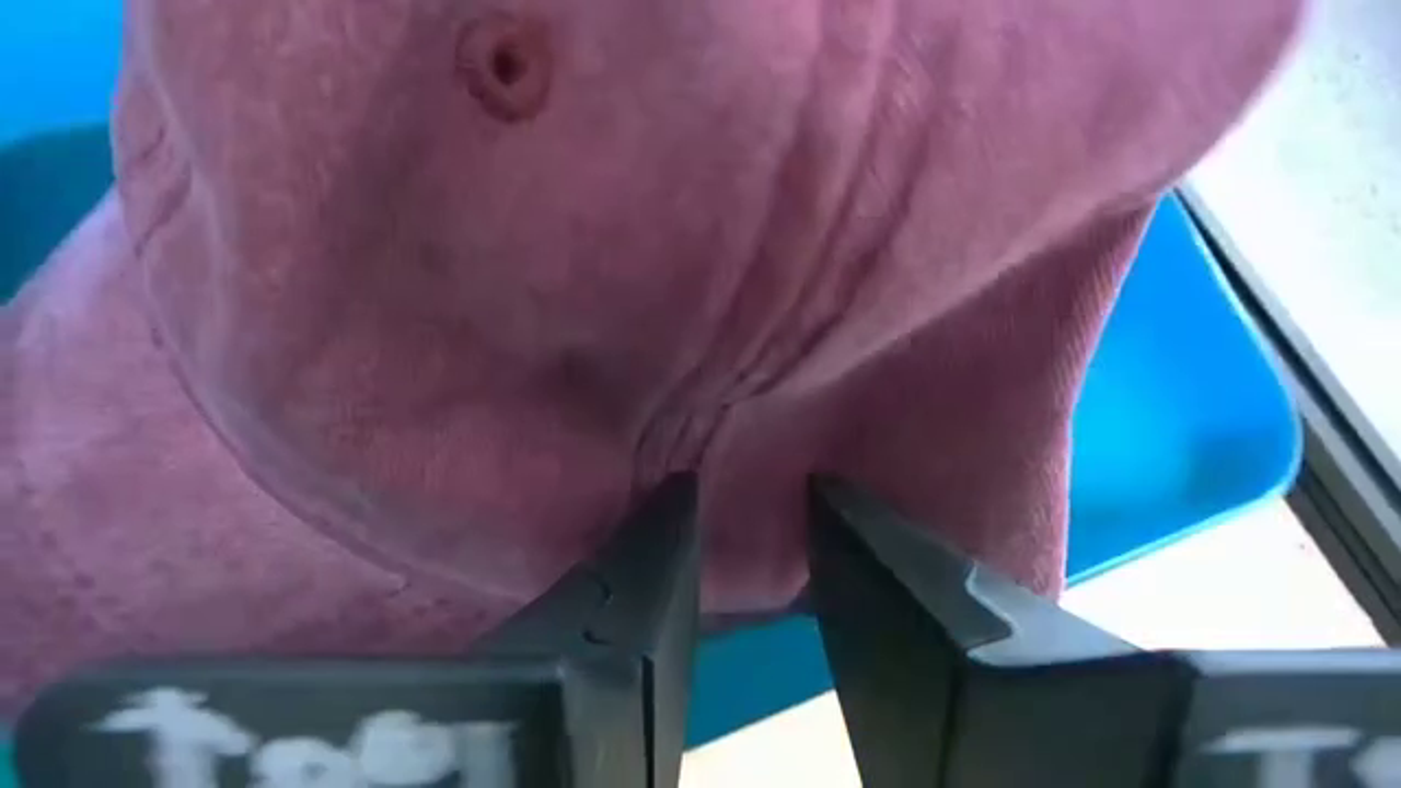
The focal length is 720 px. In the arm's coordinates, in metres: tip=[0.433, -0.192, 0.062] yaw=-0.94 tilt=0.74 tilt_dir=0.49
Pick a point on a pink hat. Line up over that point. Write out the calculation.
Pink hat: at (522, 252)
Where the gripper would land: (765, 516)
Offset right in the image ≈ -0.036 m
Offset up in the image ≈ 0.024 m
Image right, in the arm's axes = (cos(yaw), sin(yaw)) = (cos(-0.94), sin(-0.94)) = (0.590, -0.808)
Image up, in the arm's axes = (-sin(yaw), cos(yaw)) = (0.808, 0.590)
Move = offset right × image right + offset up × image up = -0.036 × (0.590, -0.808) + 0.024 × (0.808, 0.590) = (-0.002, 0.043) m
New position = tip + move = (0.433, -0.192) + (-0.002, 0.043) = (0.431, -0.149) m
Length of the move = √((-0.002)² + 0.043²) = 0.043 m
Lined up already (within 0.02 m)? 0.043 ≥ 0.02, so no
